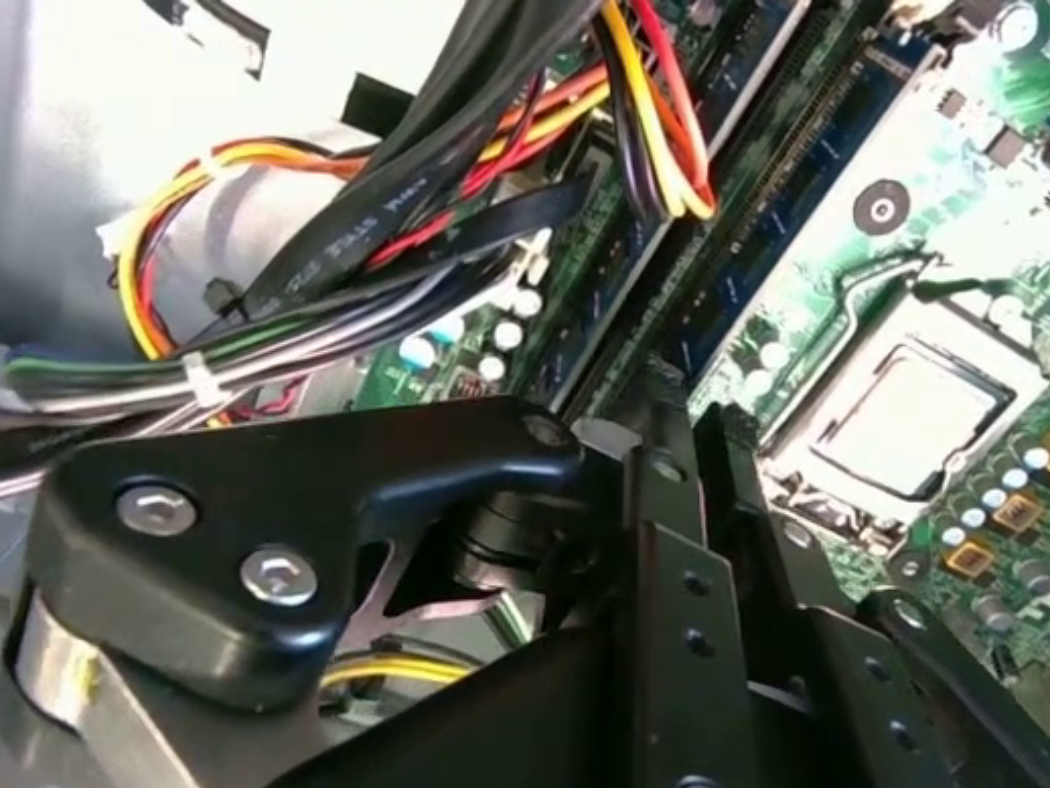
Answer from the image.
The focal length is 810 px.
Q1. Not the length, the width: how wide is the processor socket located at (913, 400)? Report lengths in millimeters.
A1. The processor socket located at (913, 400): about 55 mm.

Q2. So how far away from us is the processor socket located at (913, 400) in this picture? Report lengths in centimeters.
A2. Looks like 18.9 cm.

